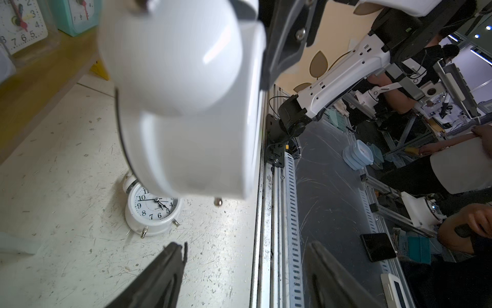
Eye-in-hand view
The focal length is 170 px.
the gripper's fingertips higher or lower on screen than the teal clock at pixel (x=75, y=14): lower
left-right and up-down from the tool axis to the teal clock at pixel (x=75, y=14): 201 mm left, 134 mm up
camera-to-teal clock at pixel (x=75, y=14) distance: 203 mm
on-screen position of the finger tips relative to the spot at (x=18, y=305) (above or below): above
